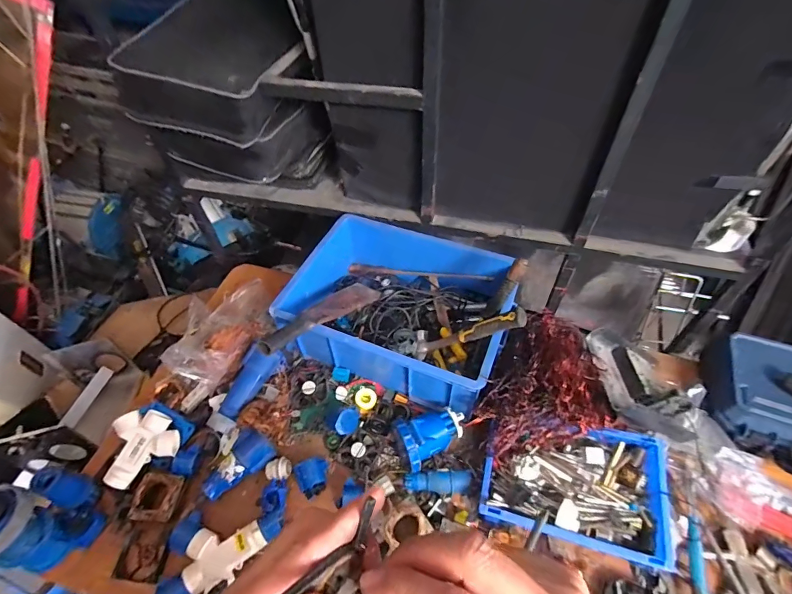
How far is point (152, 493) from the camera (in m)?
0.780
